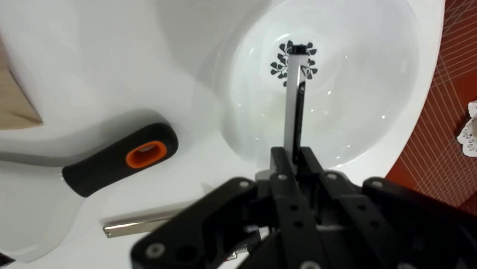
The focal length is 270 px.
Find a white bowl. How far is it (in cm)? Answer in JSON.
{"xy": [358, 34], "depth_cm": 23.8}
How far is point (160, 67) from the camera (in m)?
0.236
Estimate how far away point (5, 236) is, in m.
0.285
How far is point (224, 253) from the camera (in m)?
0.110
